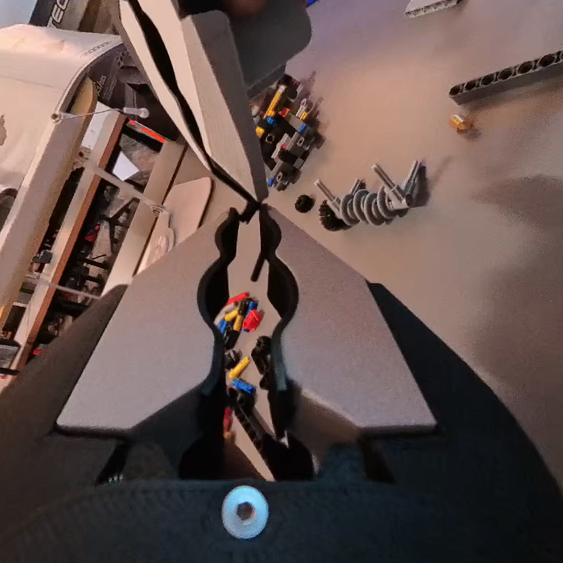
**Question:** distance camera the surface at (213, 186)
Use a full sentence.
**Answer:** The camera's distance to the surface at (213, 186) comes out to 0.438 m.

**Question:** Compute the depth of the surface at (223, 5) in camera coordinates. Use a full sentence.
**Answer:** Looking through the camera, the surface at (223, 5) is about 0.116 m away.

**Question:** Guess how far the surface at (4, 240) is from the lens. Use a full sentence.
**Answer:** From the viewpoint of this photo, the surface at (4, 240) is 0.340 m away.

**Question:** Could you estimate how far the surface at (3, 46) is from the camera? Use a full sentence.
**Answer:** The z-distance from the camera to the surface at (3, 46) is 0.409 m.

